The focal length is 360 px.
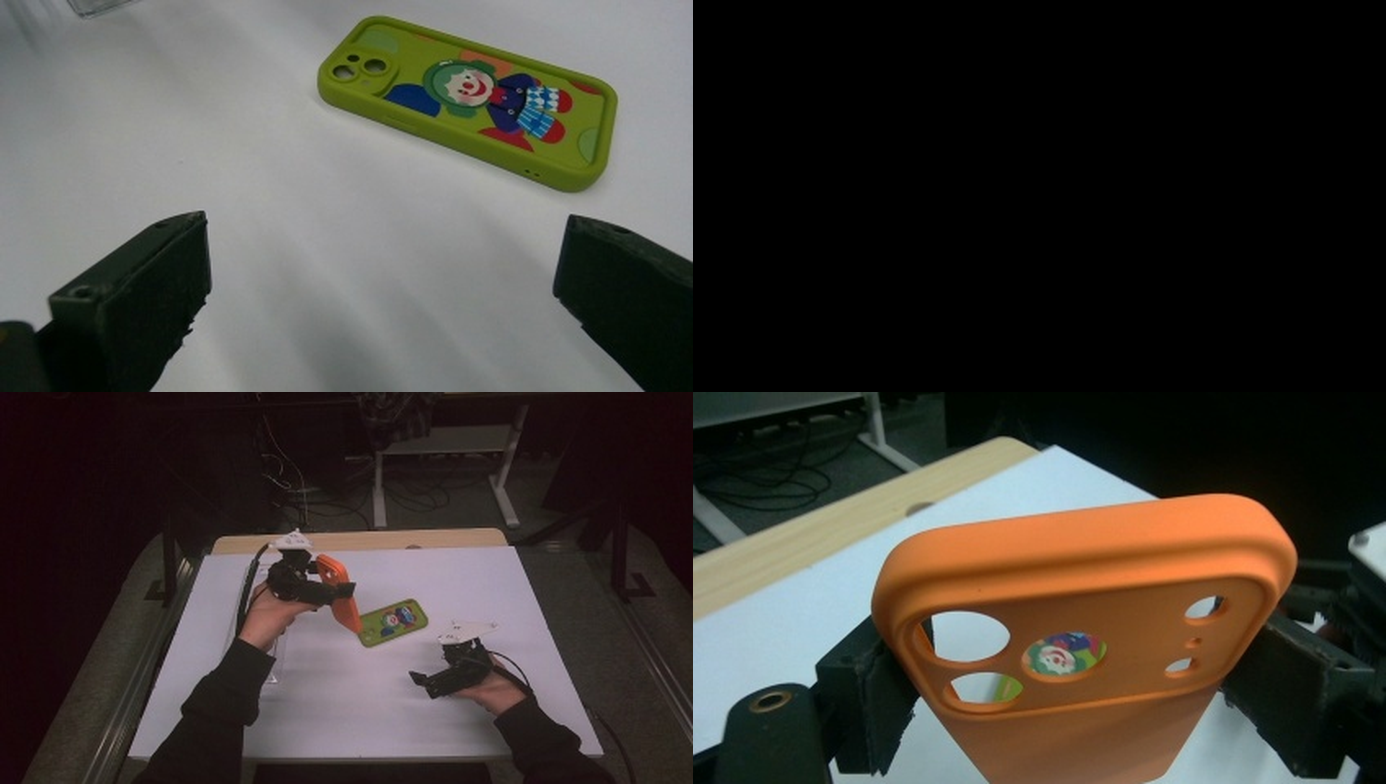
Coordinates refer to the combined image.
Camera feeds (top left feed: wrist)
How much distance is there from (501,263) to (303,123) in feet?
0.39

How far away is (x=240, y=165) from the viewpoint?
17.8 centimetres

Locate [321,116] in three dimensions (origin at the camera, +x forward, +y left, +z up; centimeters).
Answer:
(19.5, 1.3, 4.4)

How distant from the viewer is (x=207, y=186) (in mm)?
172

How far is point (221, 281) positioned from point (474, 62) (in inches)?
6.96

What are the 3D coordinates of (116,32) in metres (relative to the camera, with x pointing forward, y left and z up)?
(0.240, 0.156, 0.113)

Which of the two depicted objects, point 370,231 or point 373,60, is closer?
point 370,231

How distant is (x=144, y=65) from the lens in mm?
221

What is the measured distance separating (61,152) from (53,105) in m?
0.04

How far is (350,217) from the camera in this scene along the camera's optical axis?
162 millimetres

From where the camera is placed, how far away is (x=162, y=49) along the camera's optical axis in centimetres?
22.9

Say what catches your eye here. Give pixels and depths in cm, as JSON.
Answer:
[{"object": "green phone case", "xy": [466, 98], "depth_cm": 18.6}]

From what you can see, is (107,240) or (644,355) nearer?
(644,355)

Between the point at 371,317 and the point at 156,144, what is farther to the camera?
the point at 156,144

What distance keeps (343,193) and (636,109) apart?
170 millimetres

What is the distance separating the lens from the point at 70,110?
7.93 inches

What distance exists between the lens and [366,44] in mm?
211

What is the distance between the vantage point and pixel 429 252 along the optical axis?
0.15 m
